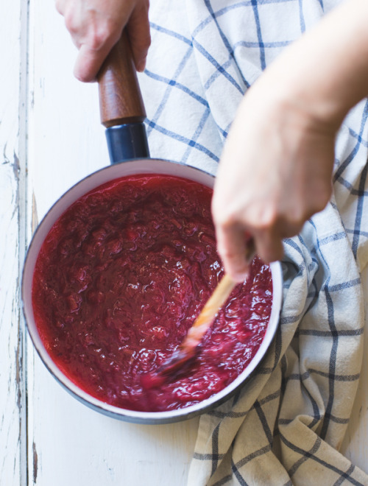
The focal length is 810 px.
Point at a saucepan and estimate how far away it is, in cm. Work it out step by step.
Pixel: (128, 165)
Opposite edges: (119, 41), (157, 421)
Size in the image = √((157 - 119)² + (421 - 41)²) = 382 px
Real size ≈ 29.0 cm
Depth = focal length × real size / size in the image = 810 × 29.0 / 382 = 61.5 cm
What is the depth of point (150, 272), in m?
0.676
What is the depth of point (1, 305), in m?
0.707
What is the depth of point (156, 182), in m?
0.660
